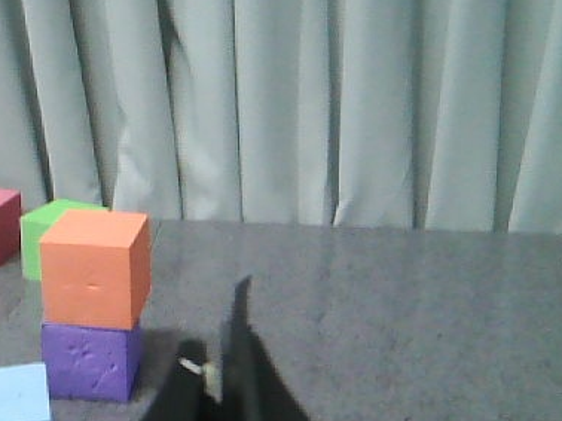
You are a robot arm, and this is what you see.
Compared with the jaws, the large orange cube located at x=94, y=253 is off to the left.
The camera is separated from the large orange cube located at x=94, y=253 by 474 mm.
